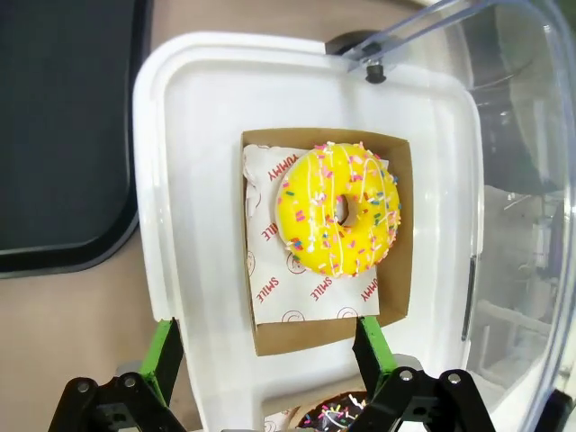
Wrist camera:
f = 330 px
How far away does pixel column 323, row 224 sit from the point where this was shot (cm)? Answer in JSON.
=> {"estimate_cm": 19.7}
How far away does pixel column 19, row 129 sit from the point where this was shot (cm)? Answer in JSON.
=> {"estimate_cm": 15.7}
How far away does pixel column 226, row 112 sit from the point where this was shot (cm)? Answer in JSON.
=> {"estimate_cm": 20.4}
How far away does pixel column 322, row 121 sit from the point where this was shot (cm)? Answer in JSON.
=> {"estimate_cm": 23.1}
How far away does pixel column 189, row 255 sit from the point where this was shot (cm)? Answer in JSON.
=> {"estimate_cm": 20.6}
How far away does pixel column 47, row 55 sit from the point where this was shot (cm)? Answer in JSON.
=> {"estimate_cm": 15.6}
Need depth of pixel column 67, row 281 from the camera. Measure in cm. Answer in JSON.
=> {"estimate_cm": 18.3}
